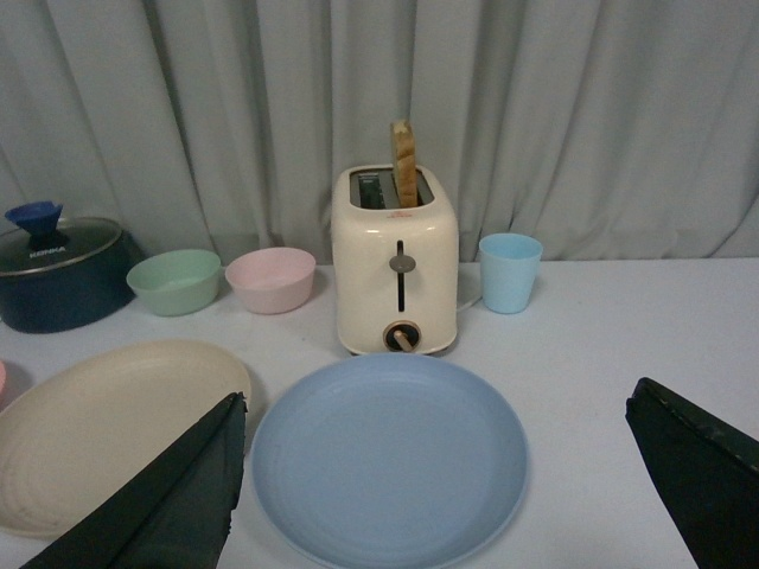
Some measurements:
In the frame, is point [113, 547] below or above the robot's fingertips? Below
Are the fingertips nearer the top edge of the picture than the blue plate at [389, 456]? Yes
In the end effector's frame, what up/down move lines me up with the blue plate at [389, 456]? Down: 0.261 meters
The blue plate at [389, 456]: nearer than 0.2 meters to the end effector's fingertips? No
